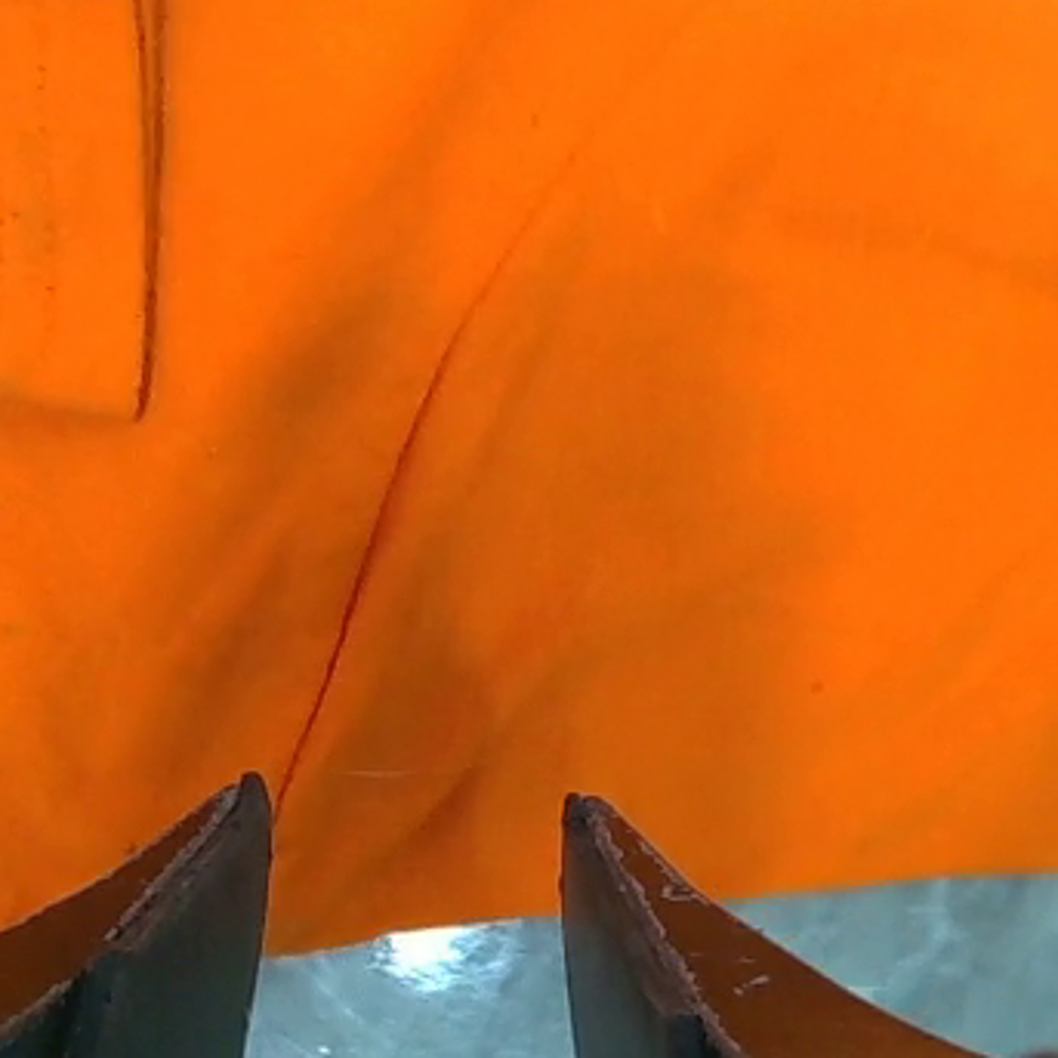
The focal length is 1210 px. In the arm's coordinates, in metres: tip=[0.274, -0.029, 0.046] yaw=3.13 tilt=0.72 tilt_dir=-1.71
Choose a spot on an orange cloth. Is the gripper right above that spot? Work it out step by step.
Orange cloth: at (448, 377)
Where the gripper would land: (397, 751)
Gap right in the picture ~ 0.007 m
Gap up in the picture ~ 0.057 m
Picture right, in the arm's axes = (cos(yaw), sin(yaw)) = (cos(3.13), sin(3.13)) = (-1.000, 0.012)
Picture up, in the arm's axes = (-sin(yaw), cos(yaw)) = (-0.012, -1.000)
Move = gap right * picture right + gap up * picture up = 0.007 * (-1.000, 0.012) + 0.057 * (-0.012, -1.000) = (-0.008, -0.057) m
New position = tip + move = (0.274, -0.029) + (-0.008, -0.057) = (0.266, -0.086) m
Length of the move = sqrt((-0.008)**2 + (-0.057)**2) = 0.058 m
Lined up (within 0.02 m)? 0.058 >= 0.02, so no
